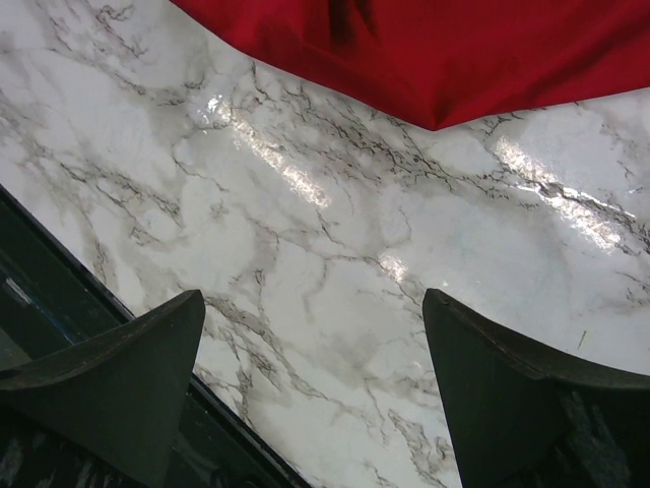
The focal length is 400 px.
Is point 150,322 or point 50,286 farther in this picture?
point 50,286

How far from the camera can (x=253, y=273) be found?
1.046ft

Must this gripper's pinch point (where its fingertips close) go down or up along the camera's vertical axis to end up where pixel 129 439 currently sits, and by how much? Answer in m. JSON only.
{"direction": "down", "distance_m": 0.026}

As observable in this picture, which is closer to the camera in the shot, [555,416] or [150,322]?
[555,416]

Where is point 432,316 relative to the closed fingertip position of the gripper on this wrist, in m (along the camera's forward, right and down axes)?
(-0.013, 0.042, 0.004)

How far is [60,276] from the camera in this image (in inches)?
15.14

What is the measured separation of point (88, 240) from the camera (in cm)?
36.2

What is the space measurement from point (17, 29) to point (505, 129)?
0.392 meters

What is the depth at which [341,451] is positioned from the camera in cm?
33.6

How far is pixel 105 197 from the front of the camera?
0.344m

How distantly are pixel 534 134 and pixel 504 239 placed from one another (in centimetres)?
6.6

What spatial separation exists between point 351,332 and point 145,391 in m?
0.217

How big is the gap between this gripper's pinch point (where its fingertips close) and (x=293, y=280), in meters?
0.162

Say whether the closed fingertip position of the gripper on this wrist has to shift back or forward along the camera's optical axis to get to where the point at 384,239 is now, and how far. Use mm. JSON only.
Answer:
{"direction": "forward", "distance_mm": 132}

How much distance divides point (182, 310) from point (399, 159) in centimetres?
18.5

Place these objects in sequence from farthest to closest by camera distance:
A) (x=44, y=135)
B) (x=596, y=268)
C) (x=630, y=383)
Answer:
(x=44, y=135), (x=596, y=268), (x=630, y=383)

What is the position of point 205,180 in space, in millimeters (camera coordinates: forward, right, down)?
(311, -95, -51)

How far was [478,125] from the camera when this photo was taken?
0.807 ft

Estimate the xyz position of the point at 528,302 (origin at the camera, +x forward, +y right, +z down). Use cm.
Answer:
(26.3, 13.3, 3.7)

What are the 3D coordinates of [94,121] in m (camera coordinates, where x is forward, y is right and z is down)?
(0.328, -0.194, -0.103)

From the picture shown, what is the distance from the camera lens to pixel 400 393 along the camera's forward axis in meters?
0.307

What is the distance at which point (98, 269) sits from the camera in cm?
36.7

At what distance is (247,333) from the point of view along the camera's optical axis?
1.099ft

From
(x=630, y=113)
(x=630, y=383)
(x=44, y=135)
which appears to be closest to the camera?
(x=630, y=383)

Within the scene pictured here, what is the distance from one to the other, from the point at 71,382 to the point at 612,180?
27.5cm

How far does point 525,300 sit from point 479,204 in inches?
2.80

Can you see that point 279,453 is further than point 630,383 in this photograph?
Yes
